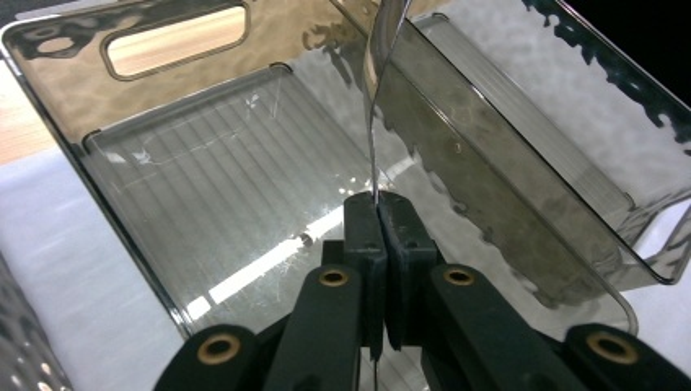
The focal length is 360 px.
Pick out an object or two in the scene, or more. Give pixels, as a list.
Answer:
- metal spoon (370, 98)

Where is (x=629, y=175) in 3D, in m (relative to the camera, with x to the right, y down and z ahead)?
(0.236, -0.017, 0.291)

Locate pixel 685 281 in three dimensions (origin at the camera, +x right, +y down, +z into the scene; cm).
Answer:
(26.7, 6.7, 27.6)

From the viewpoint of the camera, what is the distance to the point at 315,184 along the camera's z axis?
0.760ft

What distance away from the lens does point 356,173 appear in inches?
9.59

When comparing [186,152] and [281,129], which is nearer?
[186,152]

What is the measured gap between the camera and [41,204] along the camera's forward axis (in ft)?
0.612

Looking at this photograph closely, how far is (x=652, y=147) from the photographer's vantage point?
27.1 centimetres

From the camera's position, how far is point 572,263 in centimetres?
16.6

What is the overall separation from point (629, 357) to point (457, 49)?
0.337 metres

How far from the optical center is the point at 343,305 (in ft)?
0.206

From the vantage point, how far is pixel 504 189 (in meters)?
0.178

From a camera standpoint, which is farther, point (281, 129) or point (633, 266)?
point (281, 129)

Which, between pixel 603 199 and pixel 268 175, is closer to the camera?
pixel 268 175

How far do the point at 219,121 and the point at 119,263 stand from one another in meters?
0.105

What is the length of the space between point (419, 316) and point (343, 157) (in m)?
0.178

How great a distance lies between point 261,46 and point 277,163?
86 mm

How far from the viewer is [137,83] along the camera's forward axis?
20.5 cm
